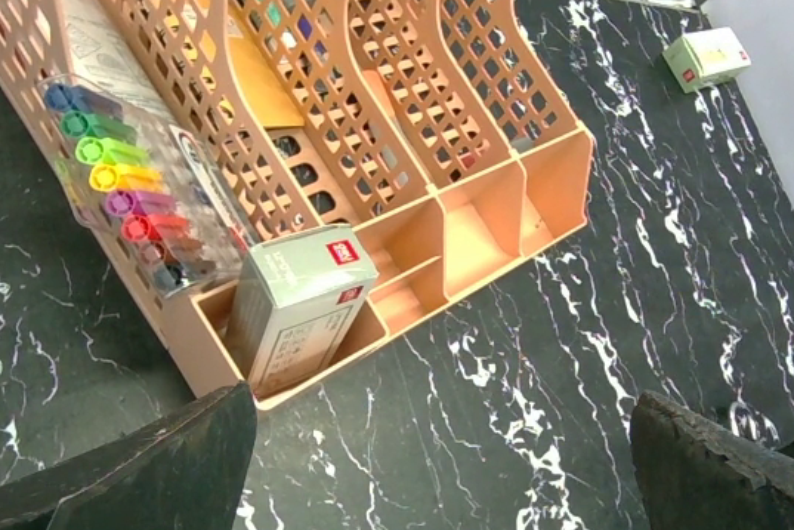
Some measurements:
Operator: would 30cm of forward travel leave the gripper short of the small box @ (308, 271)
Write 1 for yes and 0 for no.
Robot: 0
Operator: Side of the small box @ (308, 271) with respect to the end effector: left or right?
Robot: Left.
